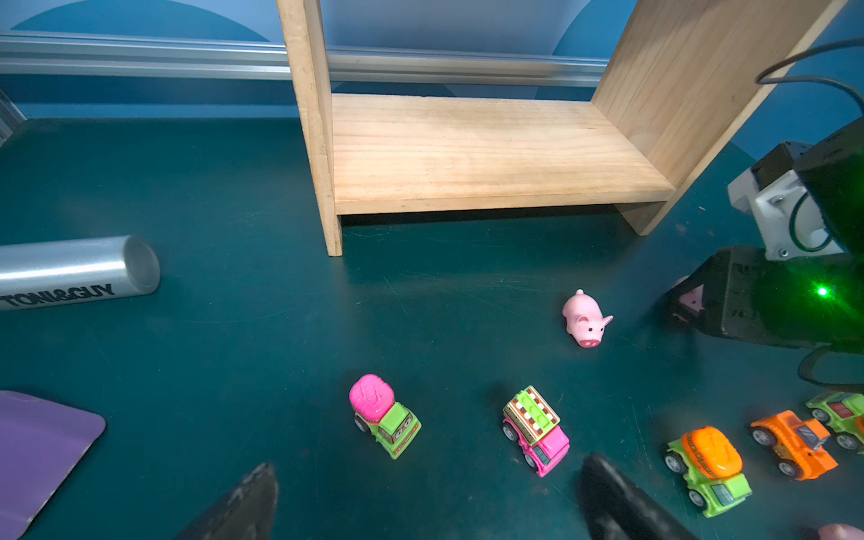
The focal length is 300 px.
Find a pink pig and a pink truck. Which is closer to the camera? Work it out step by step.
Pink pig: at (586, 323), depth ≈ 27.5 cm
Pink truck: at (529, 426), depth ≈ 20.6 cm
Compare the depths: 20.6 < 27.5
Closer to the camera: pink truck
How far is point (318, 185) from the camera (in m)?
0.248
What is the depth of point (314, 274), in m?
0.296
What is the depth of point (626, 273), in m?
0.349
